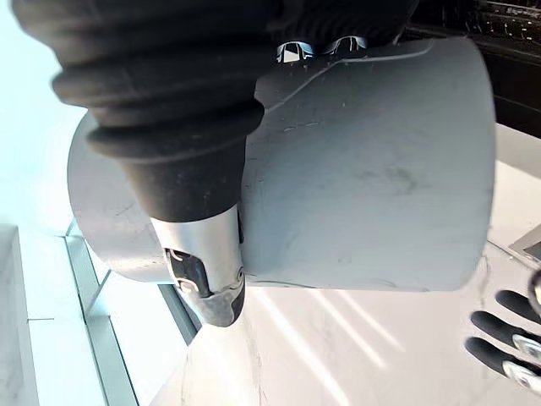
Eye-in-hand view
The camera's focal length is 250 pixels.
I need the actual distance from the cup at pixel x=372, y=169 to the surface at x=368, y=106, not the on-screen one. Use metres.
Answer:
They're about 0.020 metres apart.
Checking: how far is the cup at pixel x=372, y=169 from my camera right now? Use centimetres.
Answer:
Depth: 7.8 centimetres.
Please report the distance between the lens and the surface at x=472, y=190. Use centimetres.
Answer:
Depth: 7.5 centimetres.
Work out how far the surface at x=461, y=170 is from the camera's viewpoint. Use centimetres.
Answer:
The surface at x=461, y=170 sits about 7.5 centimetres away.
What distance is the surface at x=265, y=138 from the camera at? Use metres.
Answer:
0.084 metres.
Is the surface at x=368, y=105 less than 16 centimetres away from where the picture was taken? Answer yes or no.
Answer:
yes
